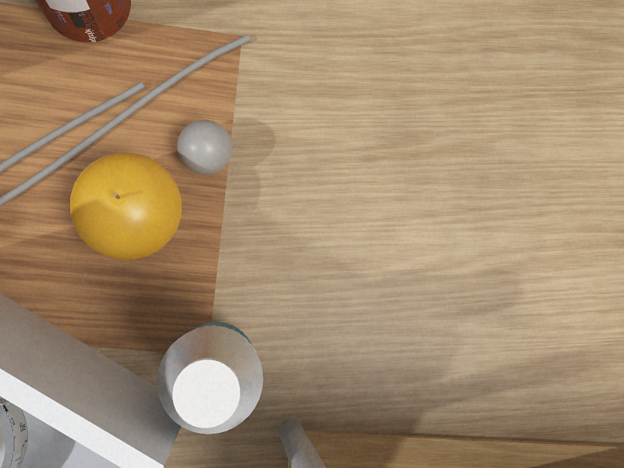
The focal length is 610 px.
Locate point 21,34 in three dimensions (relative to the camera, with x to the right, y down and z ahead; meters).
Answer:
(-0.219, -0.150, 0.461)

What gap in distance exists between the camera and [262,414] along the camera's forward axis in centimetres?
45.0

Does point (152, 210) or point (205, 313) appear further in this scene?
point (205, 313)

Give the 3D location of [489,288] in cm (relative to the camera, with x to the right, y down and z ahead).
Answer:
(14.0, 4.4, 48.4)

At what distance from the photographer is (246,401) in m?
0.313

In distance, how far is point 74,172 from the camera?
17.86 inches

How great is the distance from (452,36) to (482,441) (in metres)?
0.323

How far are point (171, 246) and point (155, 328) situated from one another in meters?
0.062

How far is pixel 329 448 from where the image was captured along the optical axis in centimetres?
44.7

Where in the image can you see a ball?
(204, 147)

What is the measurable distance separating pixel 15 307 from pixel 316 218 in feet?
0.730

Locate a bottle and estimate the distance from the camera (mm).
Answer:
(210, 378), 277 mm

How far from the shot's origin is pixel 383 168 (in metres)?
0.485

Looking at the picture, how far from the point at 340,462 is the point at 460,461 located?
91 mm

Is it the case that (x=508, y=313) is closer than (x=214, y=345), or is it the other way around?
(x=214, y=345)

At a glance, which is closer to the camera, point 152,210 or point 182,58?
point 152,210

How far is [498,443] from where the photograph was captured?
463mm

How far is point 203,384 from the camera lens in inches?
10.86

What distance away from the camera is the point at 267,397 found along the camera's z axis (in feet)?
1.484
